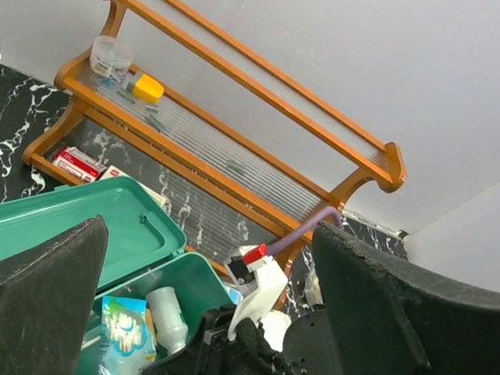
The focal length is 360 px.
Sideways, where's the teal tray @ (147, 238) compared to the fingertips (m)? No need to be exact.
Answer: Left: 0.09 meters.
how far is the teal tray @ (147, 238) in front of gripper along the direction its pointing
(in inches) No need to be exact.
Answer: ~7 inches.
